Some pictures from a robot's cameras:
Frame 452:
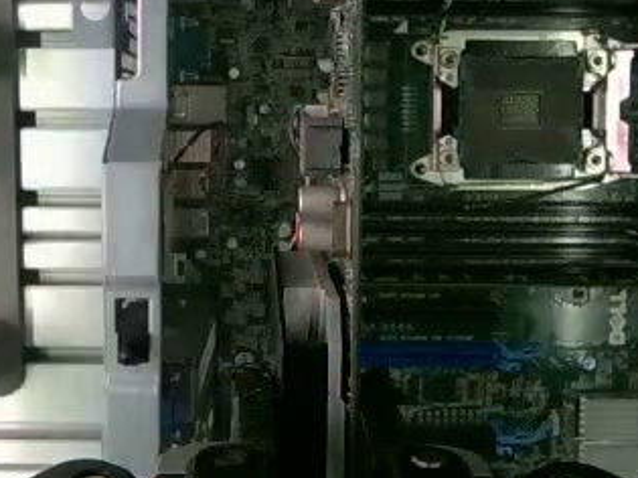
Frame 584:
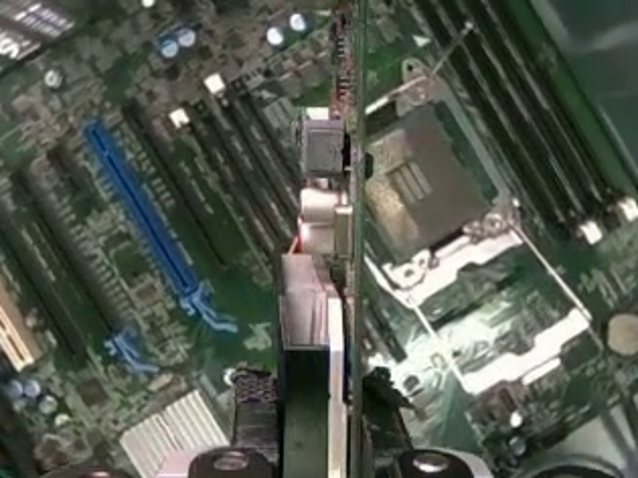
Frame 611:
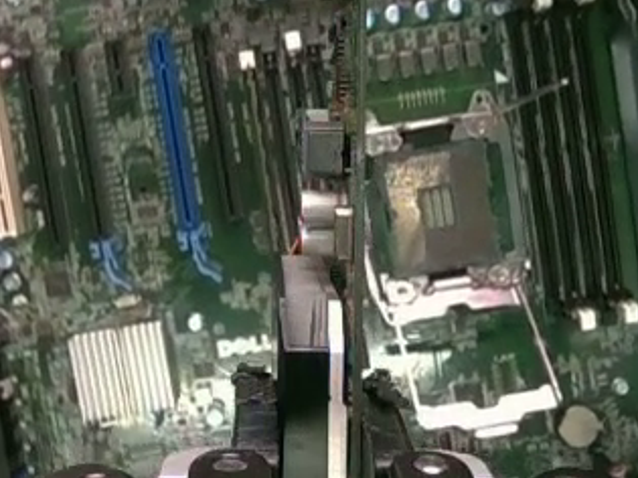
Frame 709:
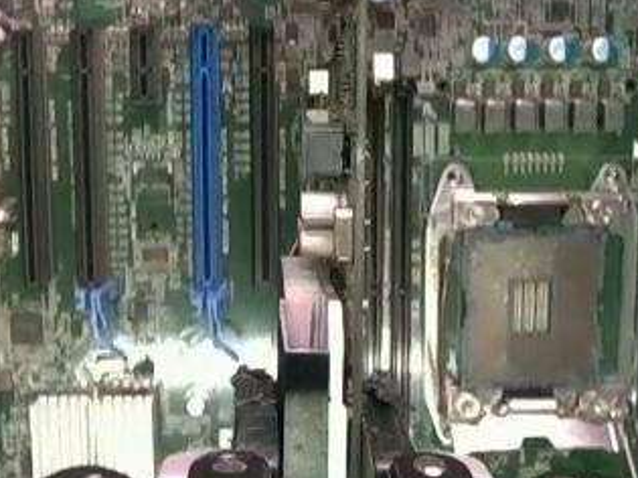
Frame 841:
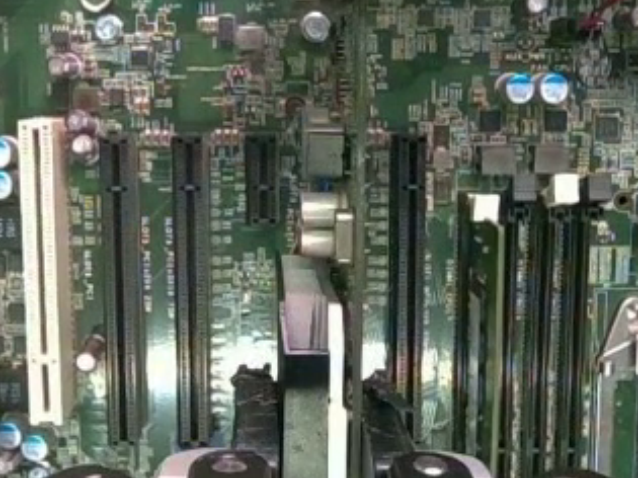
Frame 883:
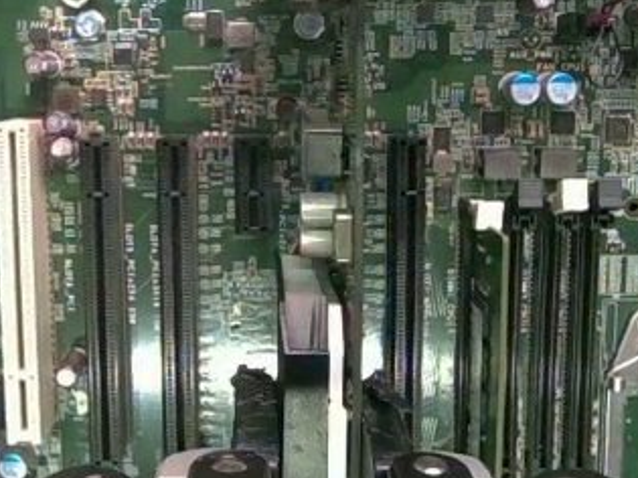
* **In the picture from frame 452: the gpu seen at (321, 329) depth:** 0.14 meters
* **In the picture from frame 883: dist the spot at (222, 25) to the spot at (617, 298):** 0.13 meters
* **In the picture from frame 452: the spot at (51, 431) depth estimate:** 0.41 meters
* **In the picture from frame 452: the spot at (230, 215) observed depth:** 0.38 meters
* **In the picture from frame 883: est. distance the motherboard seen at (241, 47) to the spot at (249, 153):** 0.03 meters
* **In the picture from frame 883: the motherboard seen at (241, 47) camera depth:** 0.21 meters
